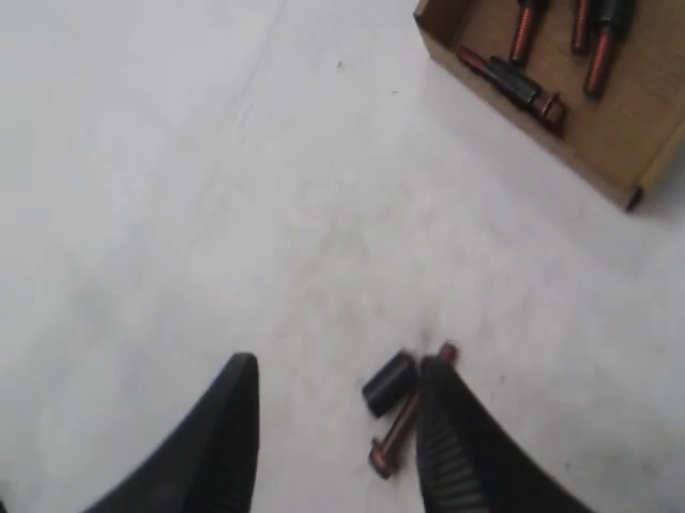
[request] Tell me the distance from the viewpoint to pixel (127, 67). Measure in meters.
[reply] About 0.430 m.
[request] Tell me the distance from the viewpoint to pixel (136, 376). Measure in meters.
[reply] About 0.380 m.
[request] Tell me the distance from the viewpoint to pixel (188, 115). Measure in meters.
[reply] About 0.398 m.
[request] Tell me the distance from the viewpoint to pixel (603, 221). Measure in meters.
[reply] About 0.280 m.
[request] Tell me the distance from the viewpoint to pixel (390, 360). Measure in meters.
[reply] About 0.301 m.
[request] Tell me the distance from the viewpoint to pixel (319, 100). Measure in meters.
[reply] About 0.358 m.
